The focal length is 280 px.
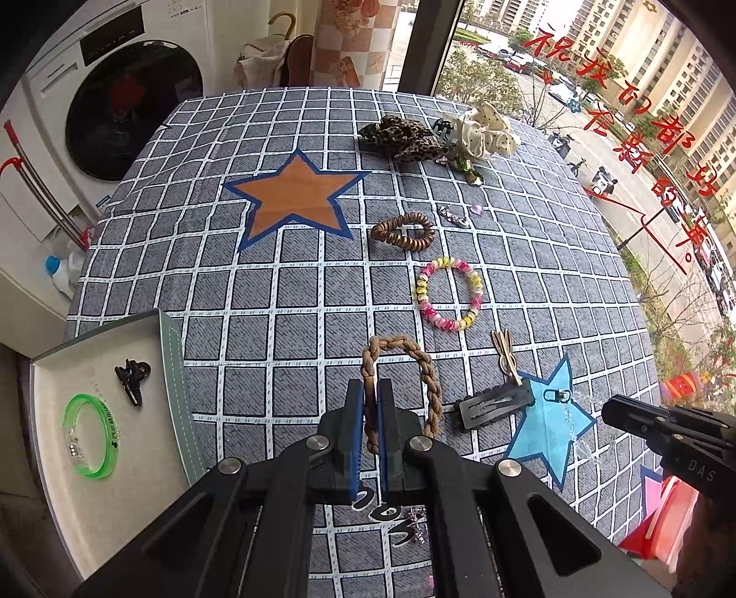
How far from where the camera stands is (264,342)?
0.209 metres

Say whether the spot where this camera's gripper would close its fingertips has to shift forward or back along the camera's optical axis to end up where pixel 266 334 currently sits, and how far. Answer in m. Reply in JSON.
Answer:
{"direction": "forward", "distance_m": 0.082}

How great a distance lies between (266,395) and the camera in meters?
0.194

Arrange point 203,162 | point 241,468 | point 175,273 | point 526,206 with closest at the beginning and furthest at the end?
point 241,468 → point 175,273 → point 203,162 → point 526,206

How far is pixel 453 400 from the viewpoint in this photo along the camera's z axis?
0.696 feet

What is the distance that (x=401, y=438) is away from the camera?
0.084m

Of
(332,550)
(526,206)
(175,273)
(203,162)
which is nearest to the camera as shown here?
(332,550)

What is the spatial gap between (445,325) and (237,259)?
0.192 metres

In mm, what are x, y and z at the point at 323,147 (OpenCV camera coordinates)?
(-60, -209, 310)

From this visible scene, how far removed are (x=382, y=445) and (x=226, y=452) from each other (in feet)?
0.510

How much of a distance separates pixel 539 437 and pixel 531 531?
0.699 ft

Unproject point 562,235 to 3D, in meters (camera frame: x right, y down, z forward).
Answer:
(0.266, -0.109, 0.317)

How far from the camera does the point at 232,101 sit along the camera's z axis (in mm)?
349

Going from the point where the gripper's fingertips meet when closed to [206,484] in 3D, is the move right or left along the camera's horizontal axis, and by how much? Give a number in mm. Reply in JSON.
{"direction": "left", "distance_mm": 43}

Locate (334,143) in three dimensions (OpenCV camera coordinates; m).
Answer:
(-0.047, -0.219, 0.316)

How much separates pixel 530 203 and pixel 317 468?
40.5 cm

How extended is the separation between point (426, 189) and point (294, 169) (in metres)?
0.153

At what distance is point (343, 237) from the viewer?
0.256m

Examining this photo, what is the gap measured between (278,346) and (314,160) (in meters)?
0.225

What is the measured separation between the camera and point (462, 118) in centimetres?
27.2

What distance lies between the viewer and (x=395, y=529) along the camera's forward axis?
167 millimetres

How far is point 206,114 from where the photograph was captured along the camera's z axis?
330mm

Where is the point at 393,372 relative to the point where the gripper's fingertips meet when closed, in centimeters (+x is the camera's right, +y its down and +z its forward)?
(1.8, 1.0, 8.5)

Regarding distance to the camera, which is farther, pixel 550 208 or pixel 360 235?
pixel 550 208

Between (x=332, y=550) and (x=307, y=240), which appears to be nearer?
(x=332, y=550)

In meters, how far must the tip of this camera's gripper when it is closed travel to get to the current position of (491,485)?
0.076

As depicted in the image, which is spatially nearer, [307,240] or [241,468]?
[241,468]
